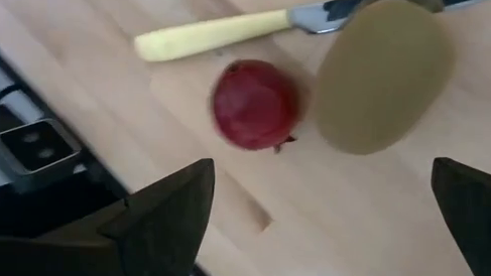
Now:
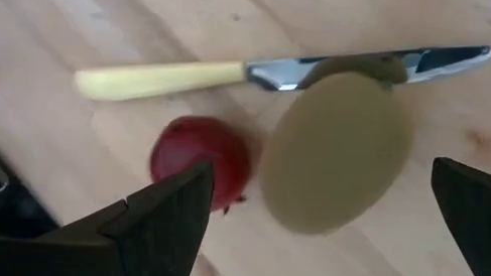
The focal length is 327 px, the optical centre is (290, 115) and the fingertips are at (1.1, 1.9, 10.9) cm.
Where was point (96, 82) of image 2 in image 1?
[153, 43]
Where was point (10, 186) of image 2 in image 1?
[80, 153]
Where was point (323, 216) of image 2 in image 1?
[368, 138]
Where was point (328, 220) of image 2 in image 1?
[372, 141]
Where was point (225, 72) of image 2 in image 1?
[271, 20]
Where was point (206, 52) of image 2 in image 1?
[251, 7]
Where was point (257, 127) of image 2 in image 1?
[304, 70]
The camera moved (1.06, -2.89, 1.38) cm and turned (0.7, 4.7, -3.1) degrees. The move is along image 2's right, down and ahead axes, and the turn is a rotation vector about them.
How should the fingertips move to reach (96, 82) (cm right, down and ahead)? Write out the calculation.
Same point in image 1: (153, 43)
Lens distortion: small
Corrected for the turn = (153, 43) rotated by (-0.7, -4.7, 3.1) degrees = (125, 36)
Shift in y = 36 - 82 = -46 px
Pixels from centre = 36 - 115 = -79 px
Depth = (focal length * move down - pixels from centre * move ahead) / shift = (327 * (-2.89) - (-79) * 1.38) / (-46) = (-945.03 - (-109.02)) / (-46) = -836.01 / (-46) = 18.2 cm
Right of the camera = (x - centre x) * depth / focal length = (96 - 290) * 18.2 / 327 = -10.8 cm
Down from the camera = (y - centre y) * depth / focal length = (82 - 115) * 18.2 / 327 = -1.8 cm
Offset = (right, down, depth) - fingertips = (-10.8, -1.8, 18.2) - (1.1, 1.9, 10.9) = (-11.9, -3.7, 7.3) cm
Between the fingers? no
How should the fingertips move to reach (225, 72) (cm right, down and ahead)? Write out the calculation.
Same point in image 1: (271, 20)
Lens distortion: small
Corrected for the turn = (271, 20) rotated by (-0.7, -4.7, 3.1) degrees = (249, 22)
Shift in y = 22 - 72 = -50 px
Pixels from centre = 22 - 115 = -93 px
Depth = (focal length * move down - pixels from centre * move ahead) / shift = (327 * (-2.89) - (-93) * 1.38) / (-50) = (-945.03 - (-128.34)) / (-50) = -816.69 / (-50) = 16.3 cm
Right of the camera = (x - centre x) * depth / focal length = (225 - 290) * 16.3 / 327 = -3.2 cm
Down from the camera = (y - centre y) * depth / focal length = (72 - 115) * 16.3 / 327 = -2.1 cm
Offset = (right, down, depth) - fingertips = (-3.2, -2.1, 16.3) - (1.1, 1.9, 10.9) = (-4.3, -4.0, 5.4) cm
Between the fingers? no
